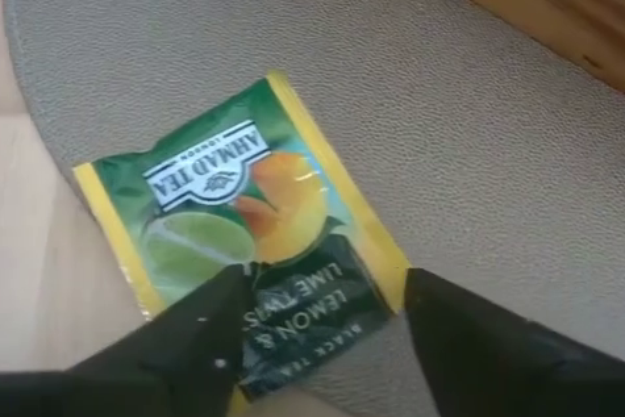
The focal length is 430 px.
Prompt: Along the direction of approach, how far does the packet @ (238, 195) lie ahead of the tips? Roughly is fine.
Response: 1 cm

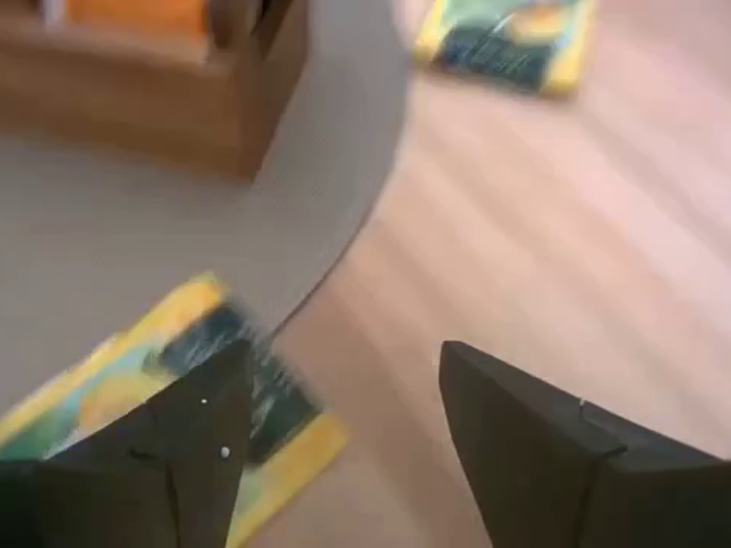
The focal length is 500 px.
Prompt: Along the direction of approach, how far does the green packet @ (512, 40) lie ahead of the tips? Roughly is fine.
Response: 13 cm

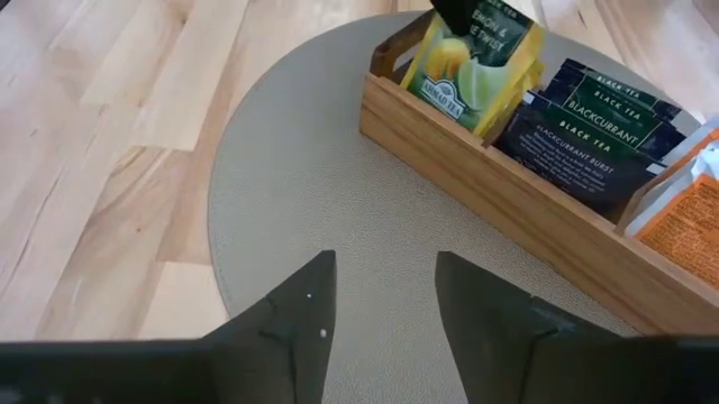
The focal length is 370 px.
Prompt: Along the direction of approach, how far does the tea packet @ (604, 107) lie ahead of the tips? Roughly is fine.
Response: 10 cm

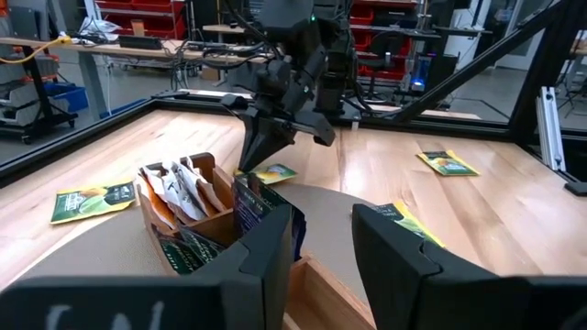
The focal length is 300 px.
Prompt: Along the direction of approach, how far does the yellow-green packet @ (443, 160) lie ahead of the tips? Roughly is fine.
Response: 34 cm

